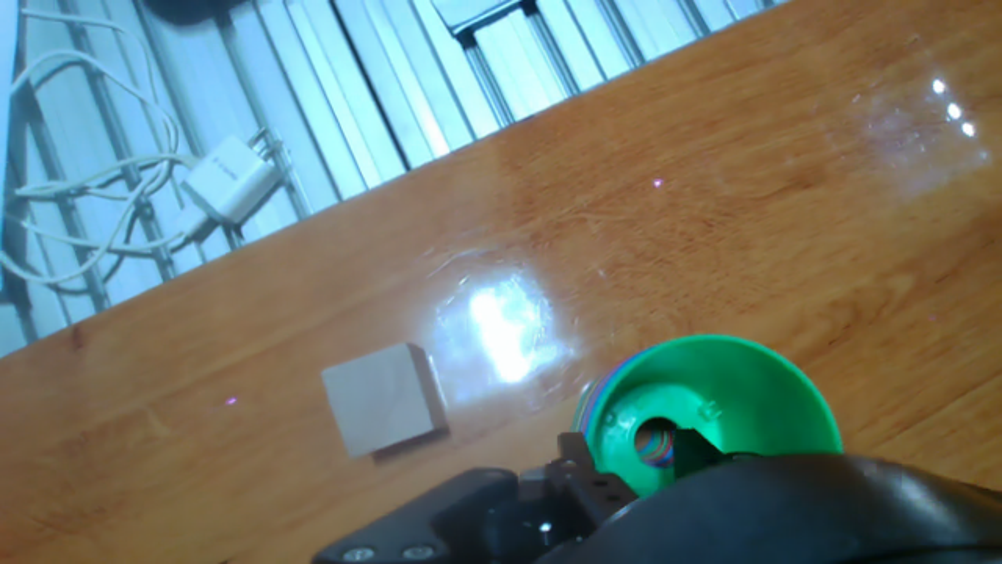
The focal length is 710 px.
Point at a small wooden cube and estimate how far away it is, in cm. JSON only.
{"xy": [381, 386], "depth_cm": 36.5}
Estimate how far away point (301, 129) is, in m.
0.447
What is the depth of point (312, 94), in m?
0.451
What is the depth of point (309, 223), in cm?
43.4
